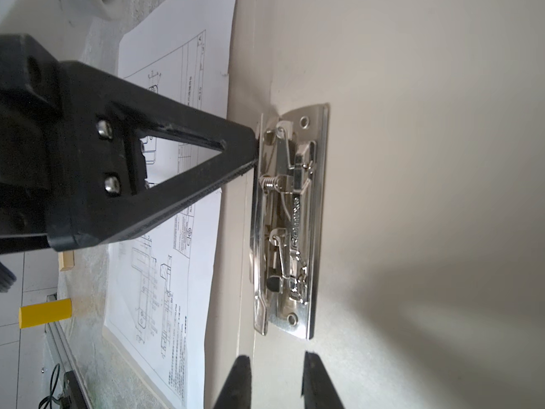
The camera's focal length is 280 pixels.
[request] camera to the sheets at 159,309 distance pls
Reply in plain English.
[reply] In this image, the depth of the sheets at 159,309 is roughly 9.7 inches.
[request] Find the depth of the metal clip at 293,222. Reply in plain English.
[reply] The distance from the camera to the metal clip at 293,222 comes out to 5.5 inches.
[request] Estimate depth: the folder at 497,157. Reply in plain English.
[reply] The distance from the camera to the folder at 497,157 is 3.3 inches.
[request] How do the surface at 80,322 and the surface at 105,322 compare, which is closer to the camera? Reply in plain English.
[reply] In this photo, of the surface at 80,322 and the surface at 105,322, the one closer to the camera is the surface at 105,322.
